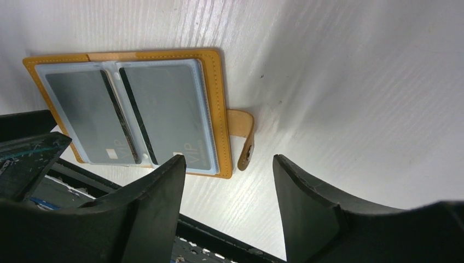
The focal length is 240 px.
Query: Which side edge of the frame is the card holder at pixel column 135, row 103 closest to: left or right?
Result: left
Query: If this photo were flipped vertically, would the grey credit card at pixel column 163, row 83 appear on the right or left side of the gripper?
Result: left
